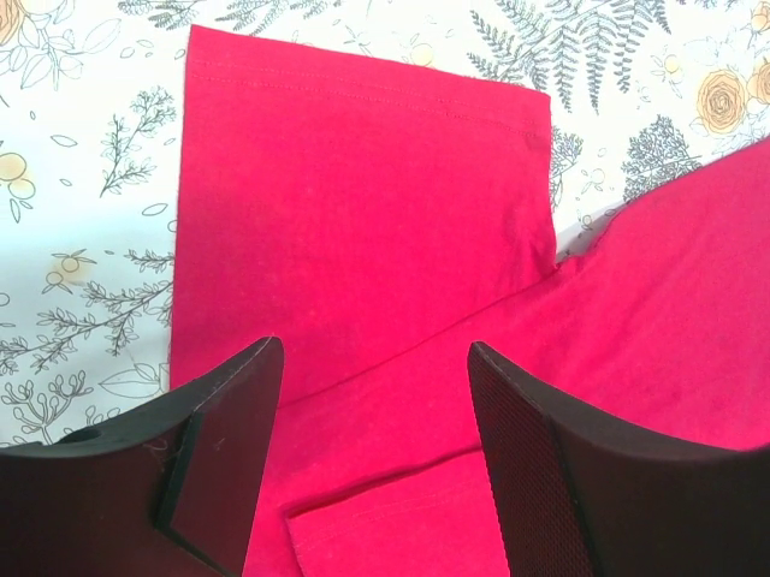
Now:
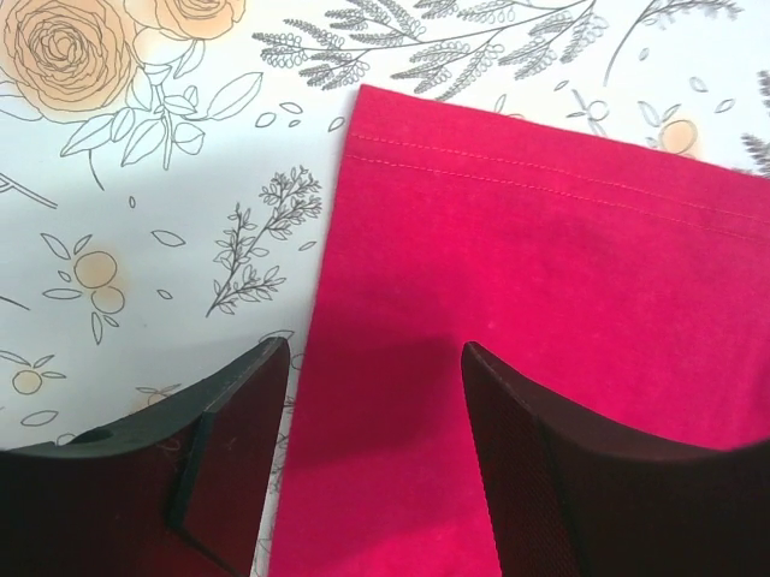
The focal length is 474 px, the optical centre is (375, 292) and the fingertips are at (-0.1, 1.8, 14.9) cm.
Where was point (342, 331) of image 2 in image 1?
[203, 202]
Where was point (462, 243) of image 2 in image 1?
[280, 133]
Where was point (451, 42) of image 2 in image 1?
out of view
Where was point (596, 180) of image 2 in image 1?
[367, 85]
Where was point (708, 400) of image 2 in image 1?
[472, 235]
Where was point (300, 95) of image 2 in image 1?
[150, 34]
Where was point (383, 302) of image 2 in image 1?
[229, 178]
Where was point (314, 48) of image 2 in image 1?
[157, 1]
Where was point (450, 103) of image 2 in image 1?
[259, 37]
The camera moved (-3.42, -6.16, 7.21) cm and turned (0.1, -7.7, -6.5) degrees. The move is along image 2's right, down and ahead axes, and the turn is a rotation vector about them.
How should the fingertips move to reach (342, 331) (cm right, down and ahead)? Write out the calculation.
Same point in image 1: (203, 202)
Lens distortion: small
Corrected for the turn = (203, 202) rotated by (-0.1, 7.7, 6.5) degrees = (283, 191)
Parallax in y = 191 − 331 = -140 px
Pixels from centre = 191 − 292 = -101 px
Depth = (focal length × move down − pixels from centre × move ahead) / parallax = (474 × (-6.16) − (-101) × 7.21) / (-140) = (-2919.84 − (-728.21)) / (-140) = -2191.63 / (-140) = 15.7 cm
Right of the camera = (x − centre x) × depth / focal length = (342 − 375) × 15.7 / 474 = -1.1 cm
Down from the camera = (y − centre y) × depth / focal length = (331 − 292) × 15.7 / 474 = 1.3 cm
From the fingertips = (right, down, depth) − fingertips = (-1.1, 1.3, 15.7) − (-0.1, 1.8, 14.9) = (-1.0, -0.5, 0.8) cm
Would closing now pinch that exact spot? maybe
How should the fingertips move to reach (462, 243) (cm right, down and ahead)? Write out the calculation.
Same point in image 1: (280, 133)
Lens distortion: small
Corrected for the turn = (280, 133) rotated by (-0.1, 7.7, 6.5) degrees = (363, 130)
Parallax in y = 130 − 243 = -113 px
Pixels from centre = 130 − 292 = -162 px
Depth = (focal length × move down − pixels from centre × move ahead) / parallax = (474 × (-6.16) − (-162) × 7.21) / (-113) = (-2919.84 − (-1168.02)) / (-113) = -1751.82 / (-113) = 15.5 cm
Right of the camera = (x − centre x) × depth / focal length = (462 − 375) × 15.5 / 474 = 2.8 cm
Down from the camera = (y − centre y) × depth / focal length = (243 − 292) × 15.5 / 474 = -1.6 cm
From the fingertips = (right, down, depth) − fingertips = (2.8, -1.6, 15.5) − (-0.1, 1.8, 14.9) = (2.9, -3.4, 0.6) cm
Would closing now pinch that exact spot? no
